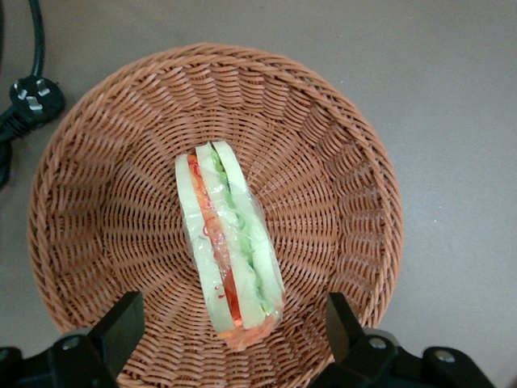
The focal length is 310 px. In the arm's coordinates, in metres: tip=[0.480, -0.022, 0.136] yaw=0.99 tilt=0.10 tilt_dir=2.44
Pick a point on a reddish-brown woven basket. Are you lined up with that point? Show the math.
Reddish-brown woven basket: at (339, 186)
Spot straight below the gripper: (239, 287)
Error right in the picture ≈ 0.085 m
Error up in the picture ≈ 0.055 m
Picture right, in the arm's axes = (cos(yaw), sin(yaw)) = (cos(0.99), sin(0.99)) = (0.549, 0.836)
Picture up, in the arm's axes = (-sin(yaw), cos(yaw)) = (-0.836, 0.549)
Move = error right × picture right + error up × picture up = 0.085 × (0.549, 0.836) + 0.055 × (-0.836, 0.549) = (0.001, 0.101) m
New position = tip + move = (0.480, -0.022) + (0.001, 0.101) = (0.481, 0.079) m
Distance to move = √(0.001² + 0.101²) = 0.101 m
Lined up (within 0.02 m)? 0.101 ≥ 0.02, so no
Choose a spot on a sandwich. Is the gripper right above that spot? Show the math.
Sandwich: at (228, 245)
Spot straight below the gripper: (239, 287)
Error right in the picture ≈ -0.007 m
Error up in the picture ≈ 0.020 m
Picture right, in the arm's axes = (cos(yaw), sin(yaw)) = (cos(0.99), sin(0.99)) = (0.549, 0.836)
Picture up, in the arm's axes = (-sin(yaw), cos(yaw)) = (-0.836, 0.549)
Move = error right × picture right + error up × picture up = -0.007 × (0.549, 0.836) + 0.020 × (-0.836, 0.549) = (-0.021, 0.005) m
New position = tip + move = (0.480, -0.022) + (-0.021, 0.005) = (0.459, -0.017) m
Distance to move = √((-0.021)² + 0.005²) = 0.022 m
Lined up (within 0.02 m)? 0.022 ≥ 0.02, so no
